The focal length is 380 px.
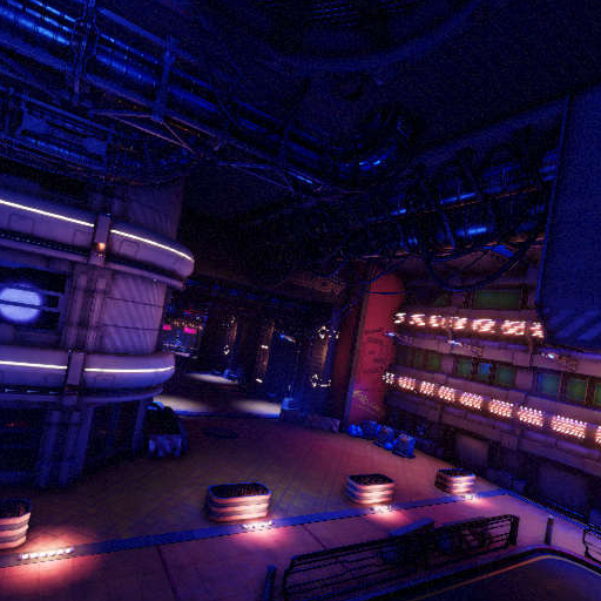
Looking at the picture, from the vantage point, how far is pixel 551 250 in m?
8.13

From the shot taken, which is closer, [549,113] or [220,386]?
[549,113]

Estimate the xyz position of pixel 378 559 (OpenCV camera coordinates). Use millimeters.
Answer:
(2462, 8242, 11688)

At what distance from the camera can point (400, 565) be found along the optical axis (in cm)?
1098

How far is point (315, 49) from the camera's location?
7168 millimetres

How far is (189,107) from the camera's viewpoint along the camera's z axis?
22.9 feet

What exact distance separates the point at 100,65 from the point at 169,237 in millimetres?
8650

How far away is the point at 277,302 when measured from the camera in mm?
30623

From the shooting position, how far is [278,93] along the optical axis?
10014 mm

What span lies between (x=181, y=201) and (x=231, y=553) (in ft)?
44.5

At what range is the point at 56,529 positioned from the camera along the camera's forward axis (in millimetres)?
9988

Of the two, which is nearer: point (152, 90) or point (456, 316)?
point (152, 90)

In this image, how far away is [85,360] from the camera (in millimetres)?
11976

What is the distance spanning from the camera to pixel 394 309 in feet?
97.9

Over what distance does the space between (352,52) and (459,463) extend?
2453 cm

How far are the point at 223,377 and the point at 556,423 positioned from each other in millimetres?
31436

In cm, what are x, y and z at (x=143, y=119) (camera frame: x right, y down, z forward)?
(-519, -595, 1245)

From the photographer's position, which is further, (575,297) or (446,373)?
(446,373)

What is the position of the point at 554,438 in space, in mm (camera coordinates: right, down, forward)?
(13306, 7298, 20048)

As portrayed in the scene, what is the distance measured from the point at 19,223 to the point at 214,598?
11.7m

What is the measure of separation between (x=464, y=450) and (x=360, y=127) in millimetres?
21694

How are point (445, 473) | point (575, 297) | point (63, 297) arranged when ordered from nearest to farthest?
point (575, 297), point (63, 297), point (445, 473)

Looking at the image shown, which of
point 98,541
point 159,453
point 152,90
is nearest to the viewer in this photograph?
point 152,90
